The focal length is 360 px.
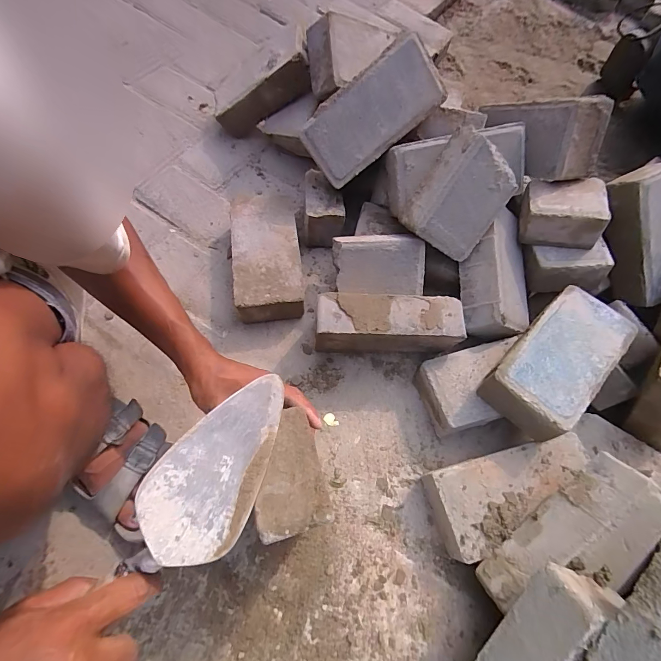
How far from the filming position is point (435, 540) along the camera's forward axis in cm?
48.0

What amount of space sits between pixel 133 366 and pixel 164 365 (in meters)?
0.046

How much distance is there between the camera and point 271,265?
0.563m

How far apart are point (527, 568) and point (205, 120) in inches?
35.38

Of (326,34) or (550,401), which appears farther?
(326,34)

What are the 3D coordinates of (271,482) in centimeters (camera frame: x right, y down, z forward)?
(-5.1, 13.3, 31.3)

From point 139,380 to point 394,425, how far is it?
389 mm

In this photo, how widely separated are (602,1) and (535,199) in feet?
3.872

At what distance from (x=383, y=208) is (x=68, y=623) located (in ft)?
2.039

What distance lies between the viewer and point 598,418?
0.556 m

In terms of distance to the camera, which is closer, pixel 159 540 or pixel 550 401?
pixel 159 540

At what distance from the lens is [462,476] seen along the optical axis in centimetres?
46.1

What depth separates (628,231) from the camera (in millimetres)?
556

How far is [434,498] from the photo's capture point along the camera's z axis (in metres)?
0.503

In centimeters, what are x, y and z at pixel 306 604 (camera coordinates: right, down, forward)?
(-2.9, 33.9, 44.7)

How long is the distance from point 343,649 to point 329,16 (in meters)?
0.855

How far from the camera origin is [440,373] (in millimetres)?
524

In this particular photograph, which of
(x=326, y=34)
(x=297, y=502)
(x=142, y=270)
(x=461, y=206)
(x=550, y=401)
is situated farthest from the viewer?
(x=326, y=34)

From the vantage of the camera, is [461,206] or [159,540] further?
[461,206]

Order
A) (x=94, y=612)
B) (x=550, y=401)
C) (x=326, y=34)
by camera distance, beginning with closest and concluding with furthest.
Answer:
(x=94, y=612) → (x=550, y=401) → (x=326, y=34)

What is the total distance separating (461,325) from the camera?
0.507 meters

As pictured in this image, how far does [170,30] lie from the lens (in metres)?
0.838

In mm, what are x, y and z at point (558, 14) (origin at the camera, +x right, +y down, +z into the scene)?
(703, -972, 1110)
